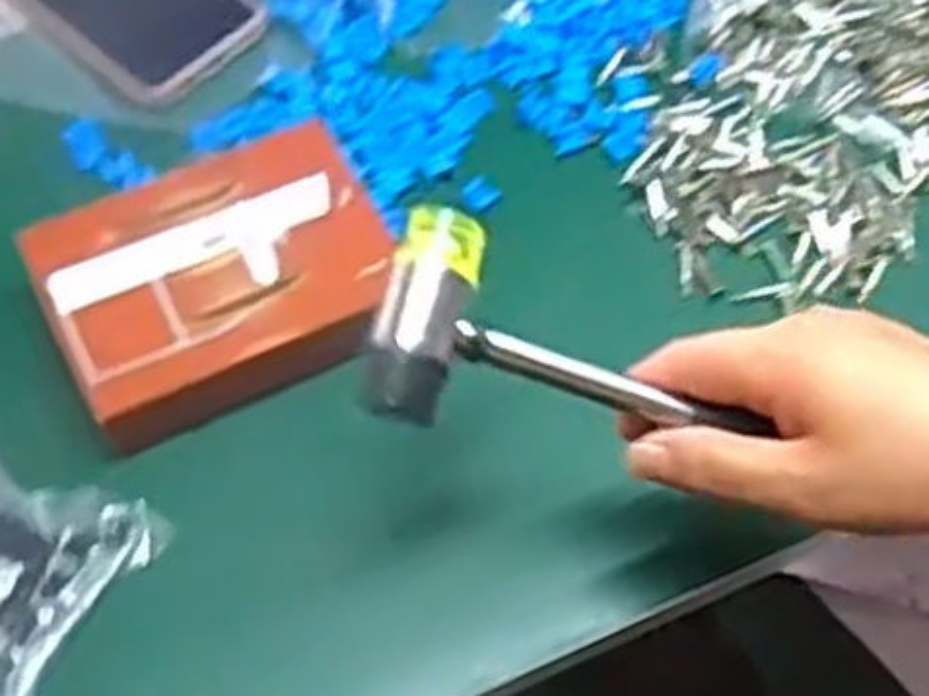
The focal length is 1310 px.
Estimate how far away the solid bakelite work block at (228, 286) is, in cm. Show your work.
Edge pixels: (57, 349), (379, 212)
Real size: about 14.5 cm
Size in pixels = sqrt((379 - 57)^2 + (349 - 212)^2) = 350 px
Depth = focal length * real size / size in pixels = 1310 * 14.5 / 350 = 54.3 cm
